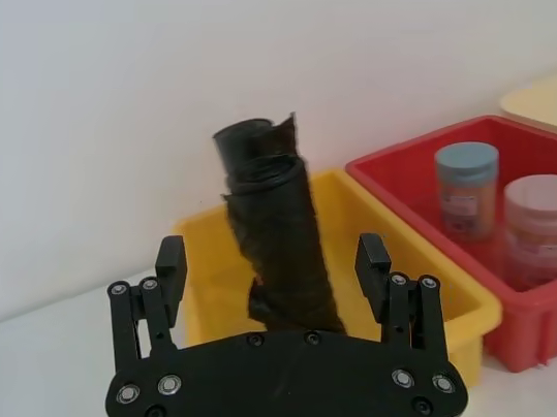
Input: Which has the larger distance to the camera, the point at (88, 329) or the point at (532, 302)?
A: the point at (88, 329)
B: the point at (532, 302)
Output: A
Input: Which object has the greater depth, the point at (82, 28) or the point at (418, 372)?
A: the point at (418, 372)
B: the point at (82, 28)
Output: B
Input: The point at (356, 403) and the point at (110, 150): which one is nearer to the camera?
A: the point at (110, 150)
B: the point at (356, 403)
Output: B
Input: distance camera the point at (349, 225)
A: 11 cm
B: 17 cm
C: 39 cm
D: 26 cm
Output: C
